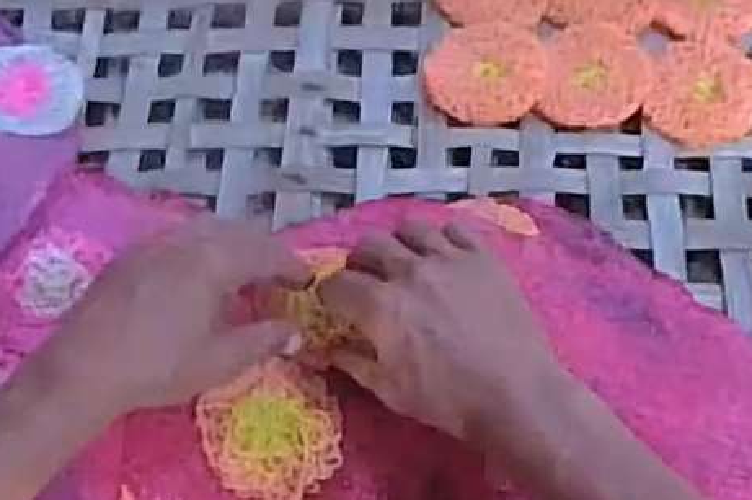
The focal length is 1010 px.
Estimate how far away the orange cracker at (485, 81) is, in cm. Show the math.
Edges: (421, 73), (546, 73)
Real span: about 8.2 cm
Apparent span = 546 - 421 = 125 px
Distance = focal length * real span / apparent span = 1010 * 8.2 / 125 = 66.3 cm
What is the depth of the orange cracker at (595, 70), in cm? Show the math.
Edges: (543, 77), (651, 77)
Real span: about 7.1 cm
Apparent span = 651 - 543 = 108 px
Distance = focal length * real span / apparent span = 1010 * 7.1 / 108 = 66.4 cm
